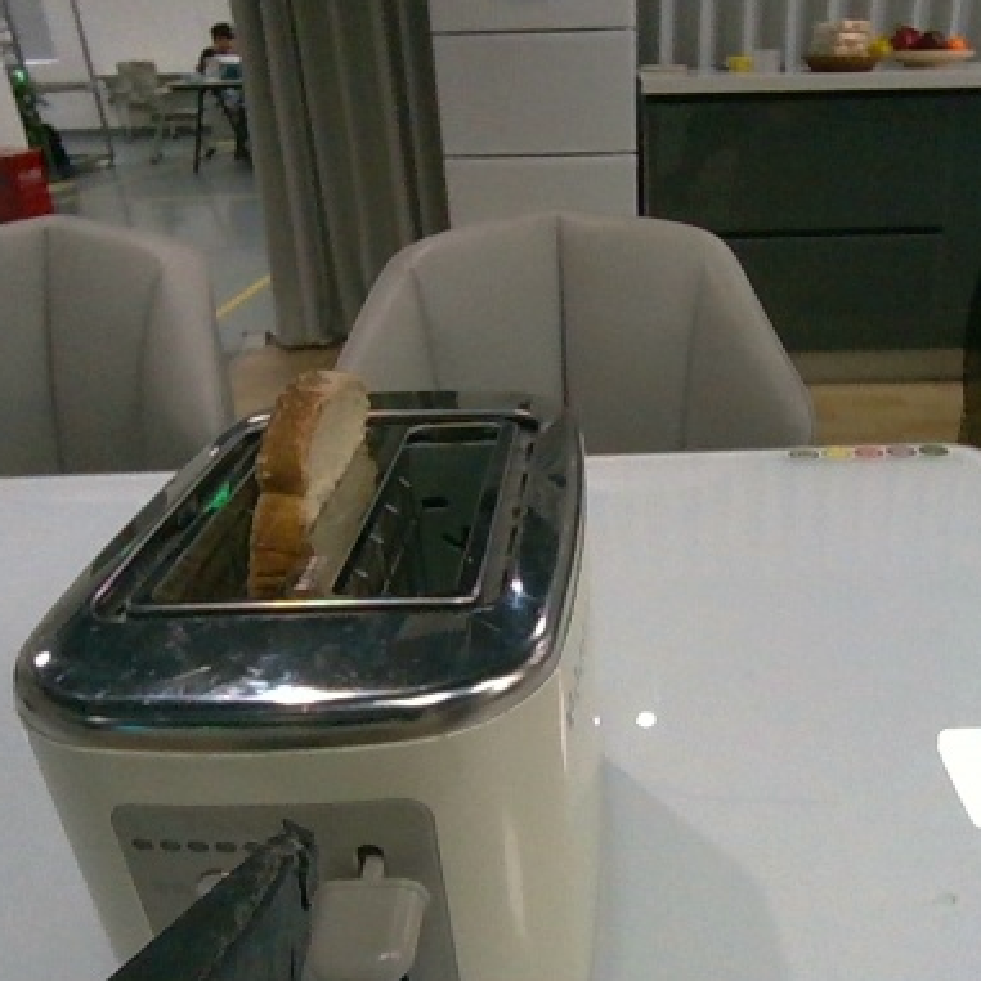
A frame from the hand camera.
Operator: How far is it from the fingertips to the toaster located at (323, 750)?
Robot: 16.7 cm
